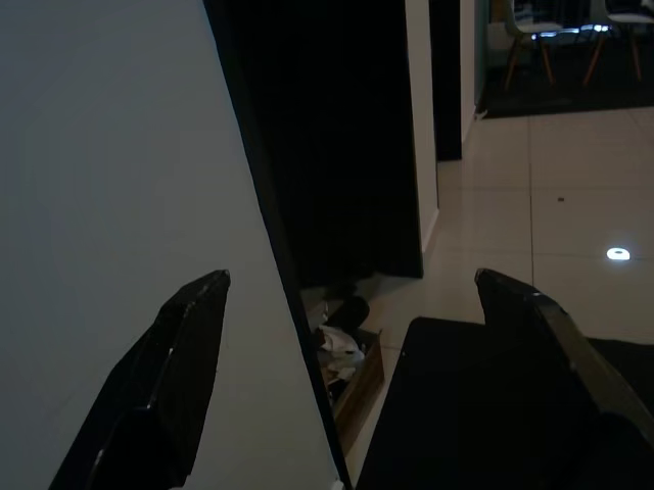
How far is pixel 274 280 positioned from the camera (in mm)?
548

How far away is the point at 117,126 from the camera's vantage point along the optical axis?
315mm

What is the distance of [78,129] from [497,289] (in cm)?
29.6

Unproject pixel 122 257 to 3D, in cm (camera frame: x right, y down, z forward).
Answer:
(-16.2, 1.2, 32.9)

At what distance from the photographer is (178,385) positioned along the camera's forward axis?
0.076 metres

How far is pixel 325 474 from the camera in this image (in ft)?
2.482

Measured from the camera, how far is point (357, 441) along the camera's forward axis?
956 mm

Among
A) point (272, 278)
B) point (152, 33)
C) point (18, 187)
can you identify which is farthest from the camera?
point (272, 278)

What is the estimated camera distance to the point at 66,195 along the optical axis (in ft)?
0.931

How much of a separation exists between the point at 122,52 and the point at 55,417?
0.266 m

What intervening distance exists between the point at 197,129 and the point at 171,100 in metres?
0.040

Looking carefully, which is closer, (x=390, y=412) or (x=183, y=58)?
(x=183, y=58)

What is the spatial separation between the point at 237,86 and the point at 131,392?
16.72 inches

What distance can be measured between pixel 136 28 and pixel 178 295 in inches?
12.35

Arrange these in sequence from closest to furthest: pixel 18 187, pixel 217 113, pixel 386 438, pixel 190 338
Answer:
1. pixel 190 338
2. pixel 18 187
3. pixel 217 113
4. pixel 386 438

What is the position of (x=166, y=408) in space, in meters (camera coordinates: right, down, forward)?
(-0.027, 0.028, 0.070)

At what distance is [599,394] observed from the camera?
66 millimetres

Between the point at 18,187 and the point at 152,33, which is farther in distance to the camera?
the point at 152,33

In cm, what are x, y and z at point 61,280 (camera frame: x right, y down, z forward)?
(-18.2, 2.6, 28.5)

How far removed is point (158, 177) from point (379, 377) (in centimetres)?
83.4

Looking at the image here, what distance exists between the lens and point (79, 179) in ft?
0.954

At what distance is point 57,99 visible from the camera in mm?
272

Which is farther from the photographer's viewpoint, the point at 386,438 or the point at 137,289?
the point at 386,438
